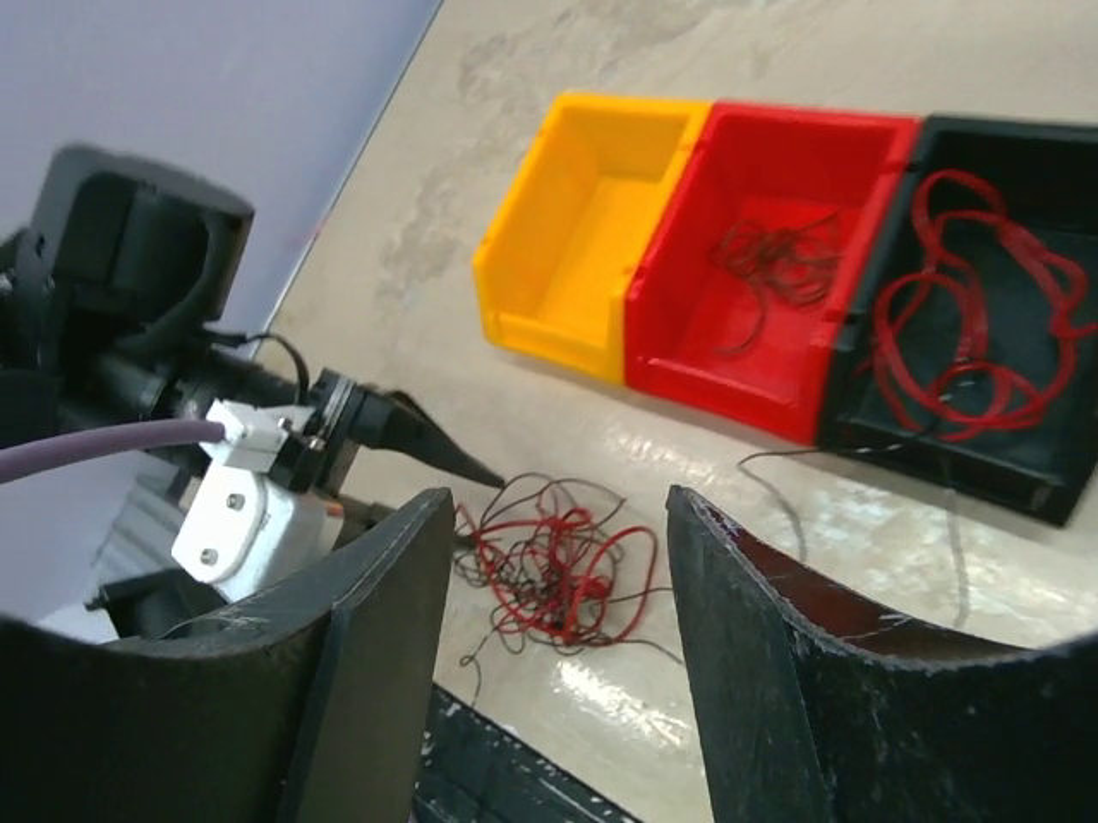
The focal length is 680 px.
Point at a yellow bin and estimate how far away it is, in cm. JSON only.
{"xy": [567, 240], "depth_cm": 51.9}
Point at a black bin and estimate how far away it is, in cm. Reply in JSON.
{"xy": [1035, 470], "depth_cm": 30.8}
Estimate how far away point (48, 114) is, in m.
0.520
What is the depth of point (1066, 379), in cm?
33.6
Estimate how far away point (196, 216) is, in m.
0.265
